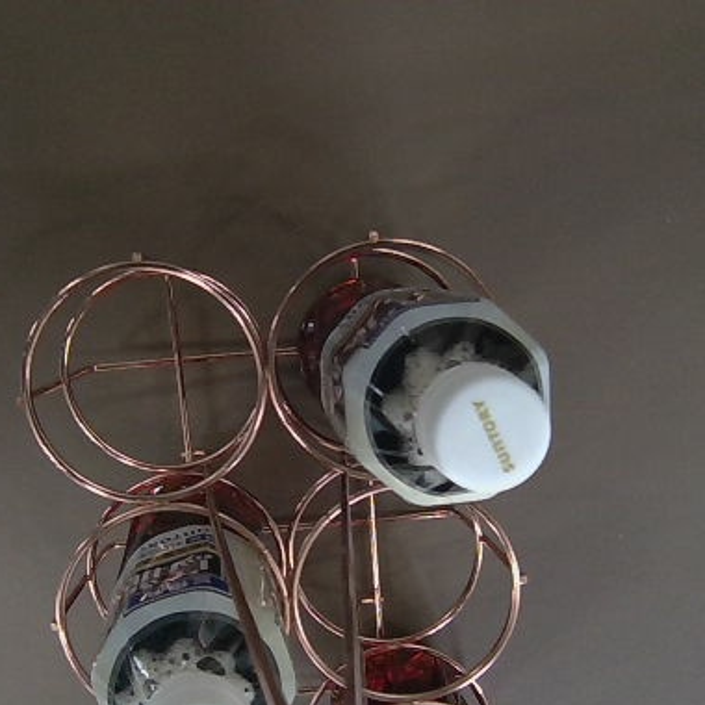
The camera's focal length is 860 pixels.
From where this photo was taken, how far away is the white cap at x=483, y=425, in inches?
about 9 in

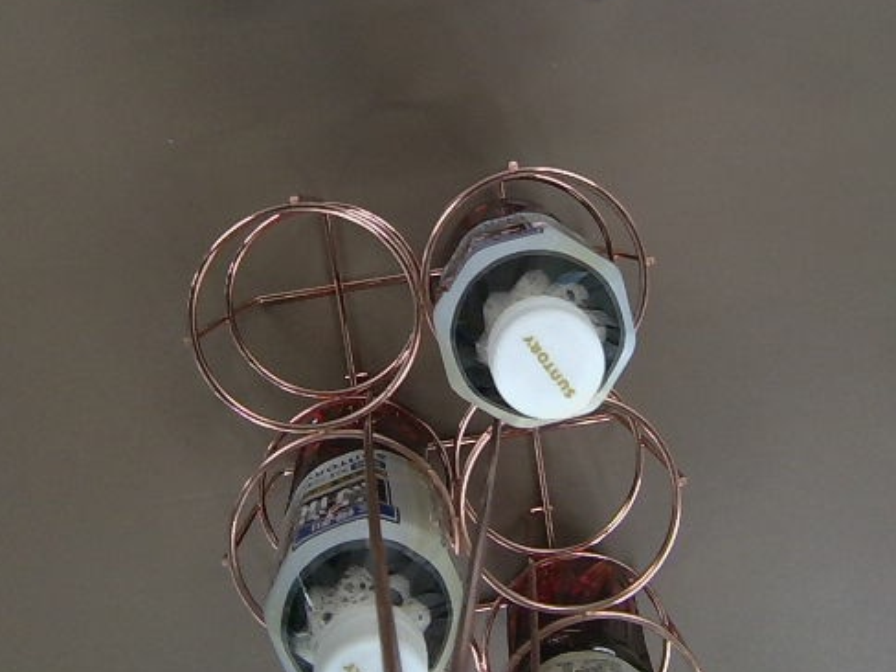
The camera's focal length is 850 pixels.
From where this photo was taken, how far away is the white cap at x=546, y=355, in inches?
about 9 in

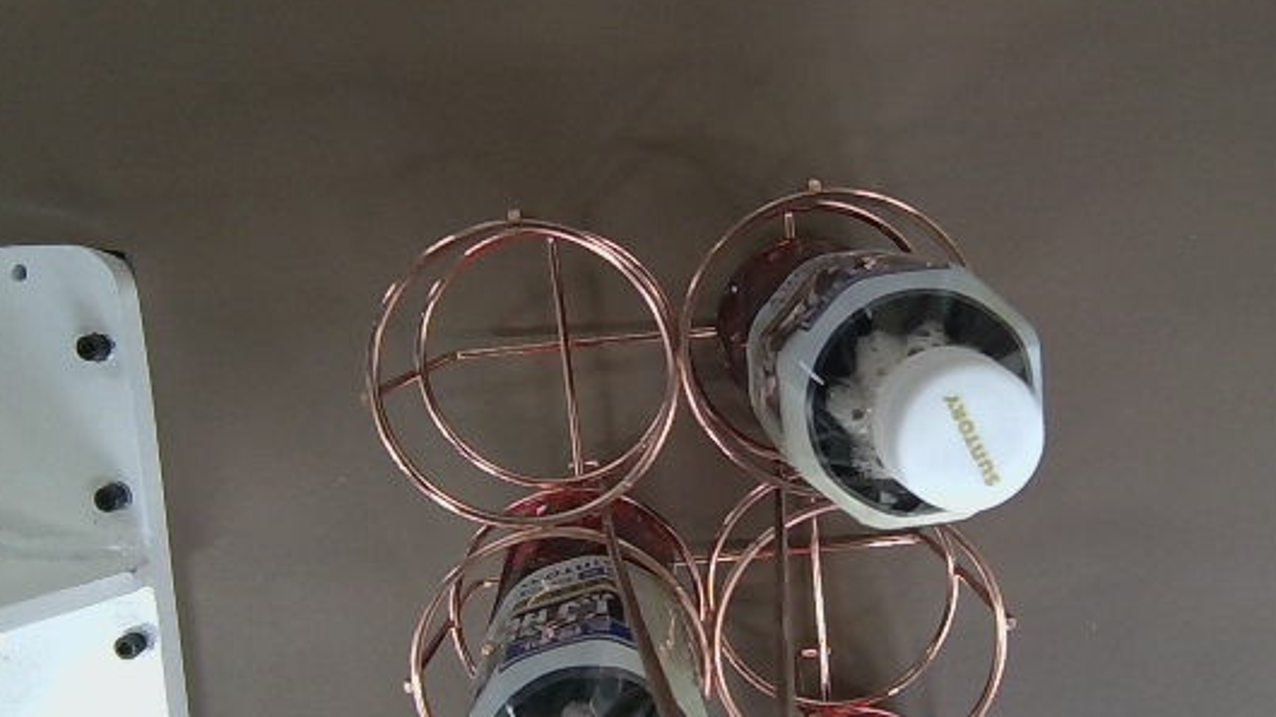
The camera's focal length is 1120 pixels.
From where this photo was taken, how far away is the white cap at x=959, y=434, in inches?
about 9 in

